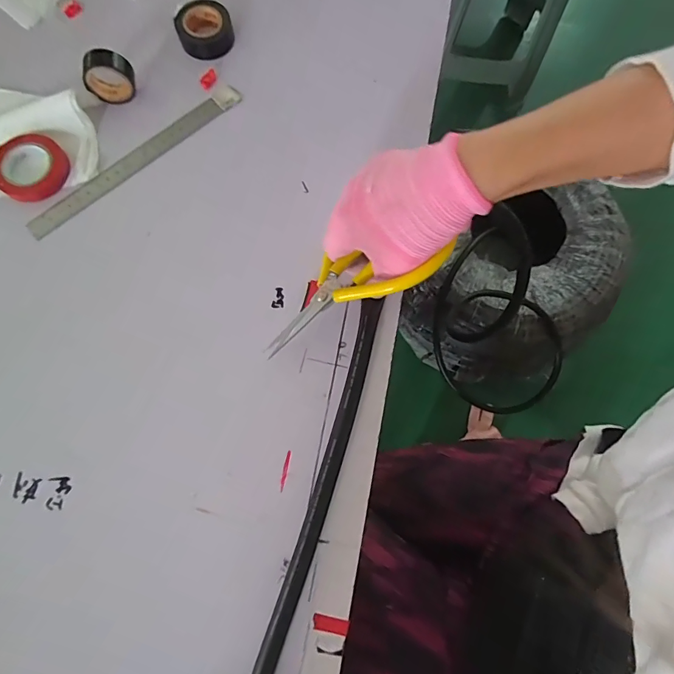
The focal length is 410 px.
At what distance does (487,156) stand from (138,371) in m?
0.47

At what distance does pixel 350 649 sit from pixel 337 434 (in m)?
0.19

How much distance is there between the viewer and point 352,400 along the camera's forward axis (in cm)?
30.8

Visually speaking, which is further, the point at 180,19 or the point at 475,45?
the point at 475,45

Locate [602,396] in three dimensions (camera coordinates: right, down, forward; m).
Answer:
(0.654, 0.146, 1.019)

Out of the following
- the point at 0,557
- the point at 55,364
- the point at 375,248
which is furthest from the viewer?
the point at 55,364

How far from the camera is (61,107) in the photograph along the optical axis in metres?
0.35

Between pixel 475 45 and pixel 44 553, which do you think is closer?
pixel 44 553

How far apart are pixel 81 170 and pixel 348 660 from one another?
0.47 metres

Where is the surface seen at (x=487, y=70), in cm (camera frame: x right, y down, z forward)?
(38.7, -68.5, 106.2)

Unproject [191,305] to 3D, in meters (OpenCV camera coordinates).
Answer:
(-0.203, -0.045, 0.577)

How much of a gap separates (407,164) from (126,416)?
432mm

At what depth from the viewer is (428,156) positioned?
0.24 meters

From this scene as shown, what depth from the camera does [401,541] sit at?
410mm

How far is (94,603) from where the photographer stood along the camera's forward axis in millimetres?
354

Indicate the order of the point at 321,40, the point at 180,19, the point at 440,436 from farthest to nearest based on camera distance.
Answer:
the point at 440,436 > the point at 321,40 > the point at 180,19

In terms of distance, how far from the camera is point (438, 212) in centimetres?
24.5

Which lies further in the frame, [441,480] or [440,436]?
[440,436]

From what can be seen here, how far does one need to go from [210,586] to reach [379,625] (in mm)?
161

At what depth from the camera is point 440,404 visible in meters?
1.12

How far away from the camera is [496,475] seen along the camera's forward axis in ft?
1.40

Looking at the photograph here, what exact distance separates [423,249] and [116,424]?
16.35 inches

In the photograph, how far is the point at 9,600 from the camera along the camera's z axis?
0.33 m
